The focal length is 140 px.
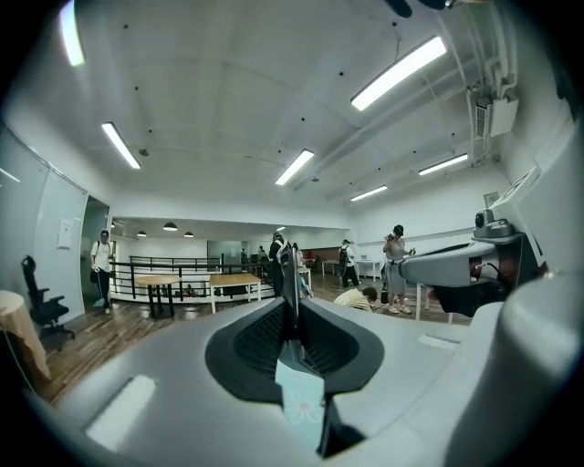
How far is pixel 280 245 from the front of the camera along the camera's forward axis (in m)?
3.021

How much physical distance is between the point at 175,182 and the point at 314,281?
18.886 feet

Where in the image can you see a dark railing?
(173,267)

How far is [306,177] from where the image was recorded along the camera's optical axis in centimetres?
395.4

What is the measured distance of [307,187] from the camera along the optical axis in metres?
4.560

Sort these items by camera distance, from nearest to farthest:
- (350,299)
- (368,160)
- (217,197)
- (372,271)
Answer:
(350,299) → (368,160) → (217,197) → (372,271)

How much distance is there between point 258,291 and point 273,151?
315.3 centimetres

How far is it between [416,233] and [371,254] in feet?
6.129

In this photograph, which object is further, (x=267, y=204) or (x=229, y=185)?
(x=267, y=204)

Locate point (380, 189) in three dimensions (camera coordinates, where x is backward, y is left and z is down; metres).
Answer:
(-3.366, -2.533, -1.180)

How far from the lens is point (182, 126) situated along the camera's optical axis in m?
1.895

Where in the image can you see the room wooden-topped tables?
(234, 283)

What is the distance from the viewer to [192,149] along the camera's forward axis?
2.426 metres

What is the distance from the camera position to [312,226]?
485.0 cm

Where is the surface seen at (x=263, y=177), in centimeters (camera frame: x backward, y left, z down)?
(-403.4, 83.8, -166.3)

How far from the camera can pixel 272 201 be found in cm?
424.1

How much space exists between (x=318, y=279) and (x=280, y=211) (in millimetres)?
3359

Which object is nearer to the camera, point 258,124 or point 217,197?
point 258,124

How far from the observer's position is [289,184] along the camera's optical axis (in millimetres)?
4431
